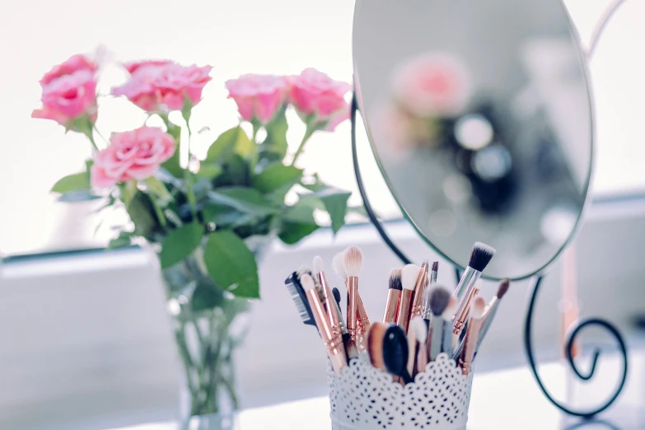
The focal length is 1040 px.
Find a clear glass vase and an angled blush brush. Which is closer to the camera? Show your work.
Clear glass vase: pixel (206, 338), depth ~ 91.7 cm
Angled blush brush: pixel (492, 310), depth ~ 82.7 cm
Comparison: 82.7 < 91.7
Closer: angled blush brush
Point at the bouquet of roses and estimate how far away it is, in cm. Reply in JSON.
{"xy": [210, 183], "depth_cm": 90.2}
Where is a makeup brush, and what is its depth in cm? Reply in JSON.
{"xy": [355, 296], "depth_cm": 81.2}
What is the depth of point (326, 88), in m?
0.902
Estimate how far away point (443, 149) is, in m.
0.933
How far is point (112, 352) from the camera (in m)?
1.070
